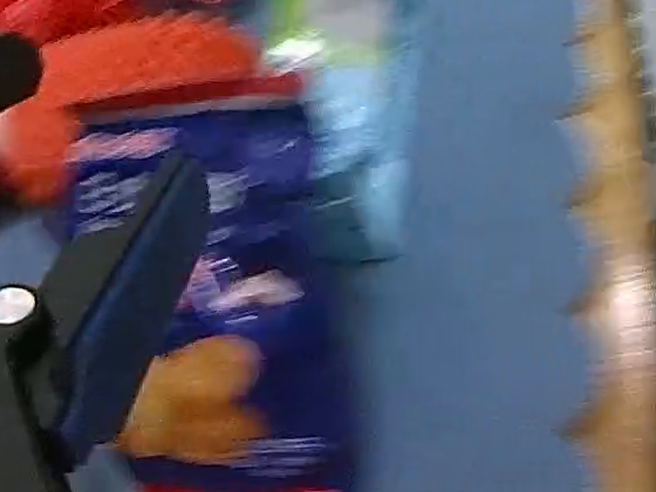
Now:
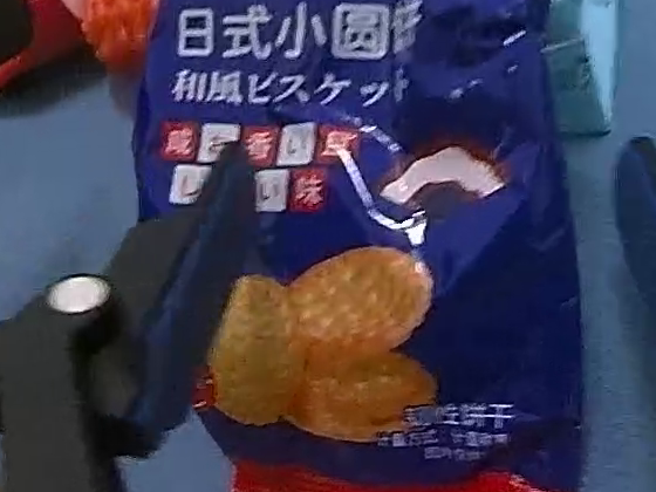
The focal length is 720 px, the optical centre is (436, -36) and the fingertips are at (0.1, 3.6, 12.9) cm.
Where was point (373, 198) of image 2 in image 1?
[218, 305]
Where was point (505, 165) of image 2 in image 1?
[300, 284]
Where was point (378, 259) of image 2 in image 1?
[227, 342]
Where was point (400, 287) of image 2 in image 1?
[243, 360]
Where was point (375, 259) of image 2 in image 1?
[225, 342]
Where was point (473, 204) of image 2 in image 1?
[286, 308]
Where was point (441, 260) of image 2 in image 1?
[269, 343]
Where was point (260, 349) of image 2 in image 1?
[147, 403]
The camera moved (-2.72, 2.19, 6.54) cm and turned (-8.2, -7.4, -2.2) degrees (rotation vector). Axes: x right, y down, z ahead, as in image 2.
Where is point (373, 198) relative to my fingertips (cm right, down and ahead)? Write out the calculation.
Same point in image 1: (218, 305)
Lens distortion: too large to triangulate
Depth by eye ≈ 12.0 cm
Right of the camera ≈ -1.1 cm
Down from the camera ≈ 4.1 cm
Offset = (right, down, depth) - fingertips = (-1.1, 4.1, 12.0) - (0.1, 3.6, 12.9) = (-1.2, 0.5, -0.9) cm
Between the fingers? yes
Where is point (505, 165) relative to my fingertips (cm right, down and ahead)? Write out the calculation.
Same point in image 1: (300, 284)
Lens distortion: too large to triangulate
Depth by eye ≈ 11.4 cm
Right of the camera = (x - centre x) * depth / focal length = (505 - 436) * 11.4 / 720 = 1.1 cm
Down from the camera = (y - centre y) * depth / focal length = (165 - (-36)) * 11.4 / 720 = 3.2 cm
Offset = (right, down, depth) - fingertips = (1.1, 3.2, 11.4) - (0.1, 3.6, 12.9) = (1.0, -0.4, -1.5) cm
Between the fingers? yes
